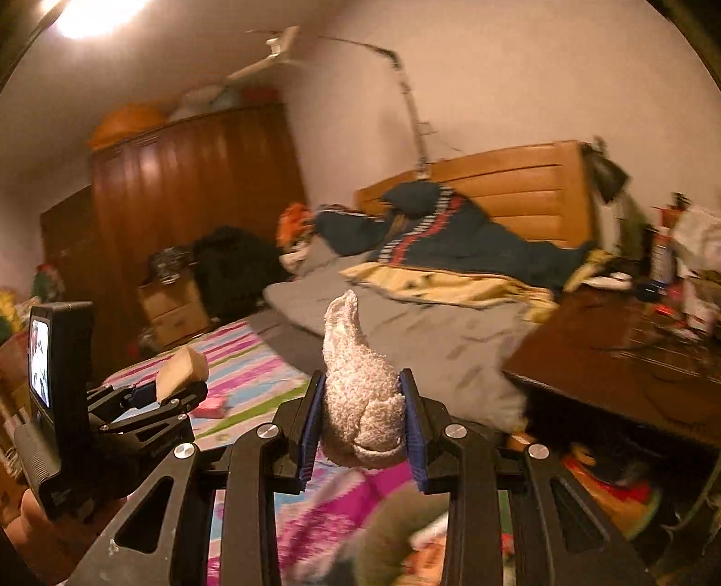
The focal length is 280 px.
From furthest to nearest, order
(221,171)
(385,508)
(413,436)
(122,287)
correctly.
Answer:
(221,171) > (122,287) > (385,508) > (413,436)

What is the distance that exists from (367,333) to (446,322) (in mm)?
211

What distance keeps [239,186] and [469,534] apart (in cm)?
259.5

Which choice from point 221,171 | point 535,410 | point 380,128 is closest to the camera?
point 535,410

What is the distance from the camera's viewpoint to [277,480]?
0.201ft

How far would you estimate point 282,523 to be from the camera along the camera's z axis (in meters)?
0.307

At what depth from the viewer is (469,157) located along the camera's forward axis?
3.621 ft

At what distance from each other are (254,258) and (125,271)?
116.5 cm

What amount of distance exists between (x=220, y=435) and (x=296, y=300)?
0.741 metres

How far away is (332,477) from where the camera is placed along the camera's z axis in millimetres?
392

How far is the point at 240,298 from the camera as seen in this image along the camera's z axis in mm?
1850

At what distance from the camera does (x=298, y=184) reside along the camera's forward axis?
2.499m

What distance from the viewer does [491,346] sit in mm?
493

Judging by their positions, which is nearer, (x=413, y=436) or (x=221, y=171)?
(x=413, y=436)

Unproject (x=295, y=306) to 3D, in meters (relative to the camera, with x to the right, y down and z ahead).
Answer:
(-0.279, 0.056, 1.193)

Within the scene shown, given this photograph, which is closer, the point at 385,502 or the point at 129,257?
the point at 385,502

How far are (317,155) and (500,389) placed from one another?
2.294m

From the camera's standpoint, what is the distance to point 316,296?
112.3 cm

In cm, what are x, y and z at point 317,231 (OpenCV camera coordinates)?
(-25.8, -36.8, 166.1)

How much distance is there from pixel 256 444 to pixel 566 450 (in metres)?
0.624

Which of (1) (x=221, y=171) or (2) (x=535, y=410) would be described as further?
(1) (x=221, y=171)

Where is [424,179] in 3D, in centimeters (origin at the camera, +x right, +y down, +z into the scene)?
(32.4, -58.2, 133.2)

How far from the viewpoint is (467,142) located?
110.1 cm
